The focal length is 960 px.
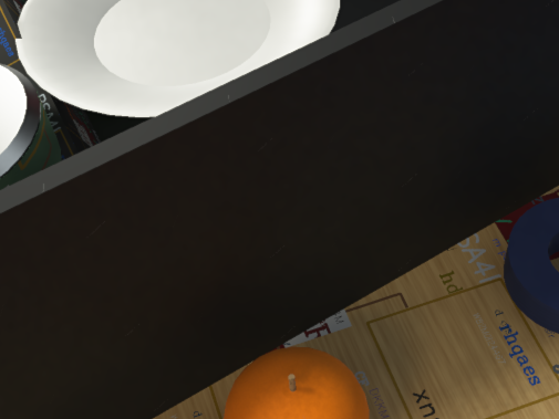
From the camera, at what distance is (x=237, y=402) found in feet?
1.264

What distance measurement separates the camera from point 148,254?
0.350m

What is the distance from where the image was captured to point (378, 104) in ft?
1.192

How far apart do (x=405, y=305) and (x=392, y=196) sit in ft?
0.234

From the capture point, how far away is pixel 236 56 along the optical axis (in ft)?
1.342

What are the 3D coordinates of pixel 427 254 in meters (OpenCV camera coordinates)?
(0.073, 0.022, 0.473)

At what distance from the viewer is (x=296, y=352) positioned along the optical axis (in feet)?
1.292

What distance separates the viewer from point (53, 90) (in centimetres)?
38.8

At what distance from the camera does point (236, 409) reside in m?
0.385

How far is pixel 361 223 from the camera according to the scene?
417mm

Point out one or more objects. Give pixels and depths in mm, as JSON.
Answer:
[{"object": "plate", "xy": [171, 21], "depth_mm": 431}]

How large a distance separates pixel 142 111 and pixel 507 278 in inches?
7.79

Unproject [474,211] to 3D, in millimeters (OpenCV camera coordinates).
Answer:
(96, 1, 468)
